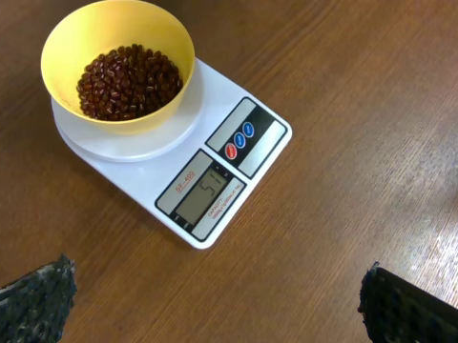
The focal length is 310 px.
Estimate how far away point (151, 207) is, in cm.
27.1
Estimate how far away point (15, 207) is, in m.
0.286
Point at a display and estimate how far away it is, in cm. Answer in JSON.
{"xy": [210, 185], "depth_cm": 28.6}
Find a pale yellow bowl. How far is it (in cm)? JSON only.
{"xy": [111, 24], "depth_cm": 27.8}
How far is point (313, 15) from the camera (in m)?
0.383
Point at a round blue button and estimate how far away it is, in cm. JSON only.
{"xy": [246, 128], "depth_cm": 30.5}
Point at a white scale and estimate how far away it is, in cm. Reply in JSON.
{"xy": [189, 167], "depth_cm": 28.5}
